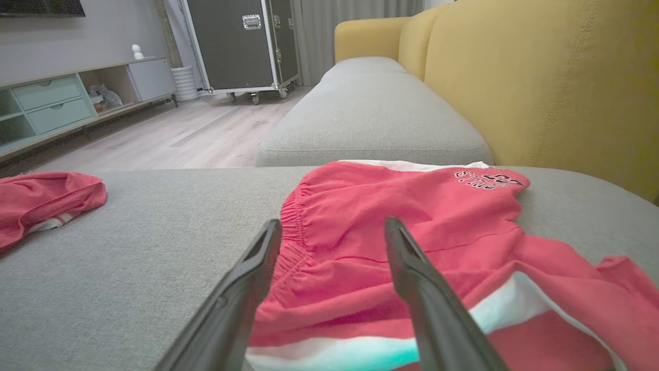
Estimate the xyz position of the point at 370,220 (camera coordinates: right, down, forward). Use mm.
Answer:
(32, 11, 203)

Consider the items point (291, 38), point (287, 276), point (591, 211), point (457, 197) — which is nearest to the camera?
point (287, 276)

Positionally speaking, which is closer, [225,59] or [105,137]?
[105,137]

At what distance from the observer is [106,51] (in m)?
2.206

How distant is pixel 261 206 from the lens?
0.953 feet

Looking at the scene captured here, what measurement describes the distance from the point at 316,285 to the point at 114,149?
2.179 meters

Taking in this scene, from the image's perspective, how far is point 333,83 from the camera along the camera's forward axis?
113.6 cm

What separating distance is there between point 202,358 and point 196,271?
175 millimetres

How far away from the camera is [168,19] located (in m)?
2.630

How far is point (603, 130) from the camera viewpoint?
42.5cm

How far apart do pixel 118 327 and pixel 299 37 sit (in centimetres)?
364.9

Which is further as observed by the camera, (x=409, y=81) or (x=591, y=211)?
(x=409, y=81)

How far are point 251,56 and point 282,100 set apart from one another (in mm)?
482

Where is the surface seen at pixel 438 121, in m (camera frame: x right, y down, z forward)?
(0.267, -0.209, 0.625)

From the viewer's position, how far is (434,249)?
20.3 centimetres

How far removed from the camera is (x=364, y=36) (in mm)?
2315

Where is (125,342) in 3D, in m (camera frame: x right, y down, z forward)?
(-0.138, 0.092, 0.166)

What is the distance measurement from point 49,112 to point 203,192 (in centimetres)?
213.1

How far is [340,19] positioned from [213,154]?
2.537 meters

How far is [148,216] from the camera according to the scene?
291mm

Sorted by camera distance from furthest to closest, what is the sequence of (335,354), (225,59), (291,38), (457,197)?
(291,38) → (225,59) → (457,197) → (335,354)

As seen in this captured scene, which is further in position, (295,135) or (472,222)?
(295,135)

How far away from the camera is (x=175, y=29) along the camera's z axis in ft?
9.662
